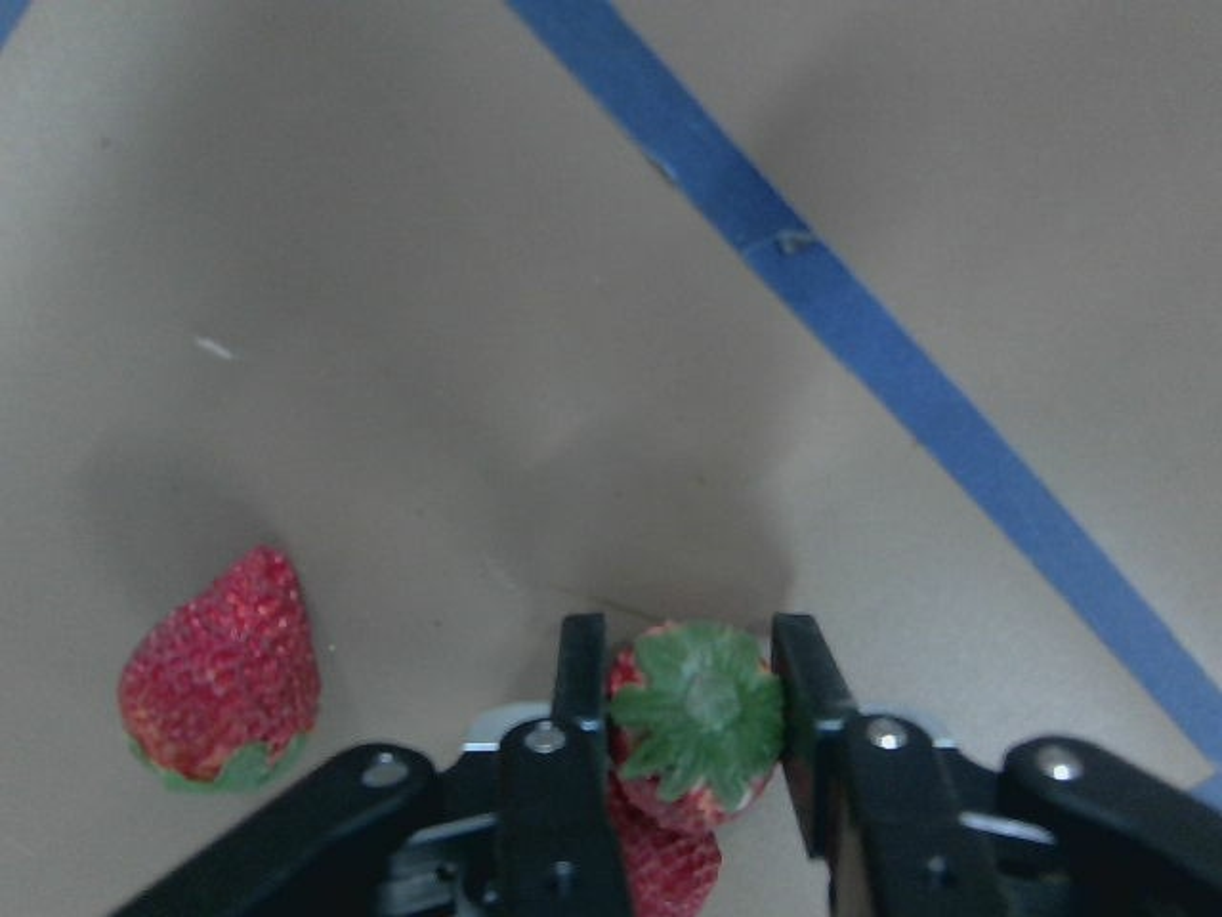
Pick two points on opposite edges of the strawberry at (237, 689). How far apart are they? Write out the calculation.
Real span ≈ 3.0 cm
Edges: (176, 609), (289, 756)
Span in the image = √((289 - 176)² + (756 - 609)²) = 185 px
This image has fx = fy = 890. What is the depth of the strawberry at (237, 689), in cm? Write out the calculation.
Distance = focal length × real span / span in the image = 890 × 3.0 / 185 = 14.4 cm
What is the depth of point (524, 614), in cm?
15.7
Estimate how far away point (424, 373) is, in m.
0.139
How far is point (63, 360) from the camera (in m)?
0.141
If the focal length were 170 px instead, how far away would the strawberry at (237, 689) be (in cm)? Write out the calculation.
Distance = focal length × real span / span in the image = 170 × 3.0 / 185 = 2.8 cm
